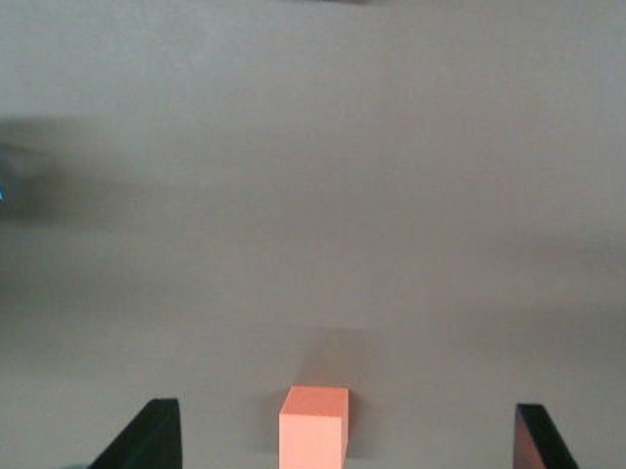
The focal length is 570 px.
The camera sees the orange block at [313, 418] at a depth of 0.53 m.
For a straight-on approach to the orange block at [313, 418], shift the end effector 0.06 m to the left and 0.18 m down.
